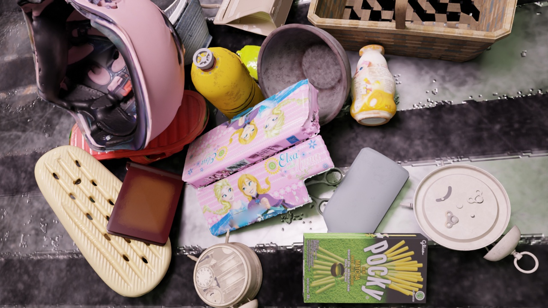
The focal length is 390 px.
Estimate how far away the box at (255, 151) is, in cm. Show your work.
Edges: (182, 179), (317, 107)
Real size across the line of sight ≈ 20.9 cm
Size in the image = √((317 - 182)² + (179 - 107)²) = 153 px
Distance = focal length · real size / size in the image = 390 · 20.9 / 153 = 53.3 cm
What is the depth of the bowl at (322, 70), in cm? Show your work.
Edges: (320, 28), (320, 124)
Real size across the line of sight ≈ 13.7 cm
Size in the image = 124 - 28 = 96 px
Distance = focal length · real size / size in the image = 390 · 13.7 / 96 = 55.7 cm
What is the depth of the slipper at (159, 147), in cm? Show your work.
Edges: (69, 144), (206, 101)
Real size across the line of sight ≈ 23.3 cm
Size in the image = √((206 - 69)² + (144 - 101)²) = 144 px
Distance = focal length · real size / size in the image = 390 · 23.3 / 144 = 63.1 cm
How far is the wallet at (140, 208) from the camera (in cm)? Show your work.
Edges: (155, 168), (135, 239)
Real size across the line of sight ≈ 11.2 cm
Size in the image = √((155 - 135)² + (239 - 168)²) = 74 px
Distance = focal length · real size / size in the image = 390 · 11.2 / 74 = 59.0 cm
